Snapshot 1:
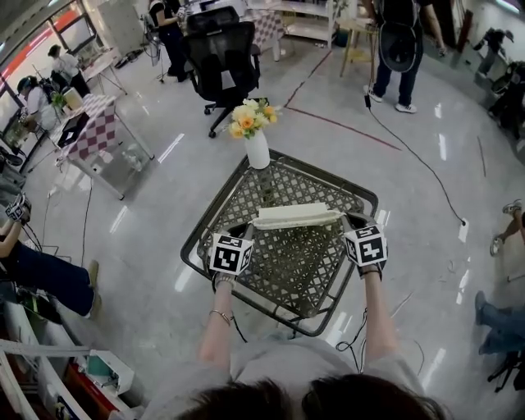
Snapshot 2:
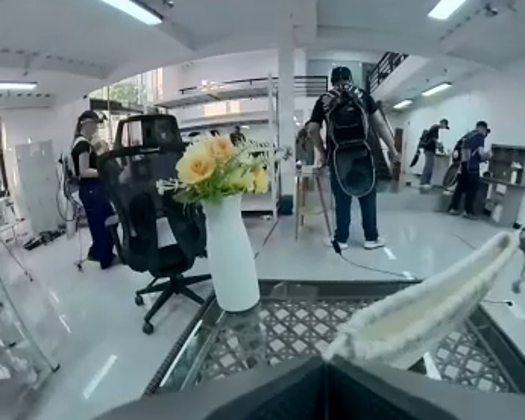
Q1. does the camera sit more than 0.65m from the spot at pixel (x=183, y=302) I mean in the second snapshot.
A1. Yes.

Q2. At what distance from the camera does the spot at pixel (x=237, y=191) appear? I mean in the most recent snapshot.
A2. The spot at pixel (x=237, y=191) sits 0.42m from the camera.

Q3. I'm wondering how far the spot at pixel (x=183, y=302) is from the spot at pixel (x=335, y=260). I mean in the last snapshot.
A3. A straight line from the spot at pixel (x=335, y=260) to the spot at pixel (x=183, y=302) would be 1.35m long.

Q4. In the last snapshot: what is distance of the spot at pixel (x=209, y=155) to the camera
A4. The depth of the spot at pixel (x=209, y=155) is 0.33m.

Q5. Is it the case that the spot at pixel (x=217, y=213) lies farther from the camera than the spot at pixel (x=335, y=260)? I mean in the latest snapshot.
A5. No.

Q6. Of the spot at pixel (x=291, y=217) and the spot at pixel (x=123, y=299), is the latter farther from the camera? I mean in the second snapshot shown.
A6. No.

